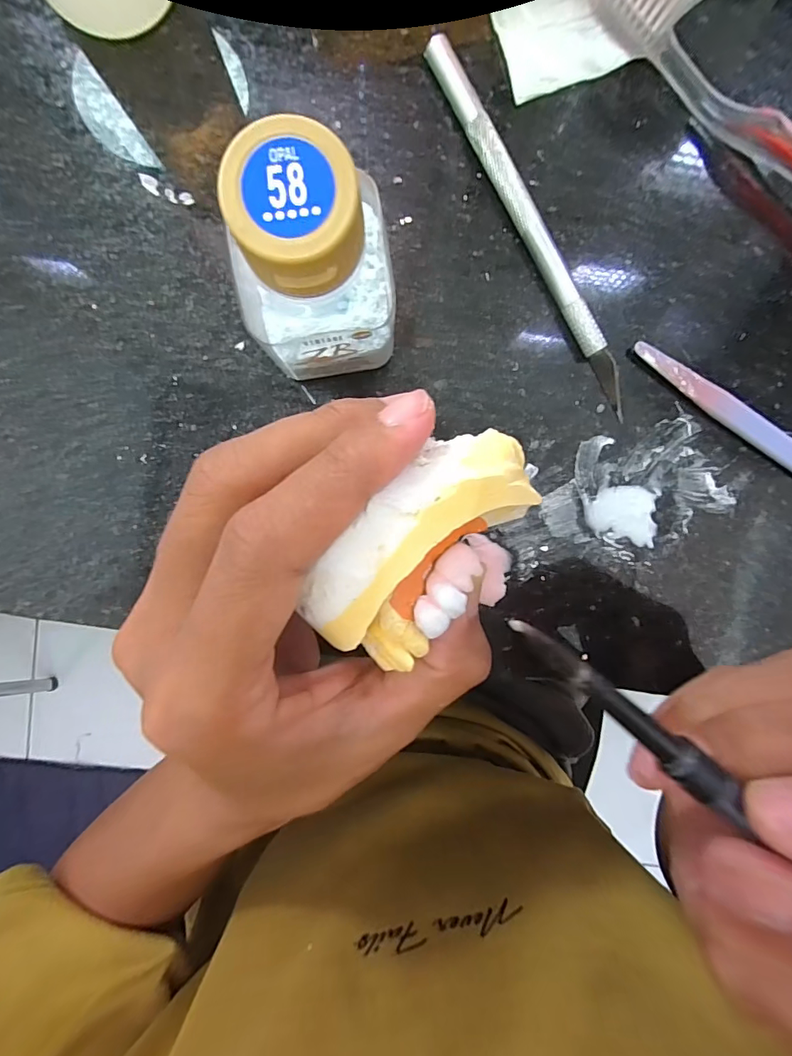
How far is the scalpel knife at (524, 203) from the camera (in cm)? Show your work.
Edges: (432, 37), (621, 402)
Real size across the line of sight ≈ 14.5 cm
Size in pixels = √((621 - 432)² + (402 - 37)²) = 411 px
Focal length ≈ 450 px
Distance = focal length · real size / size in pixels = 450 · 14.5 / 411 = 15.9 cm
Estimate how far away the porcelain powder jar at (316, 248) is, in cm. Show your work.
Edges: (278, 114), (329, 377)
Real size across the line of sight ≈ 7.6 cm
Size in pixels = √((329 - 278)² + (377 - 114)²) = 268 px
Distance = focal length · real size / size in pixels = 450 · 7.6 / 268 = 12.8 cm
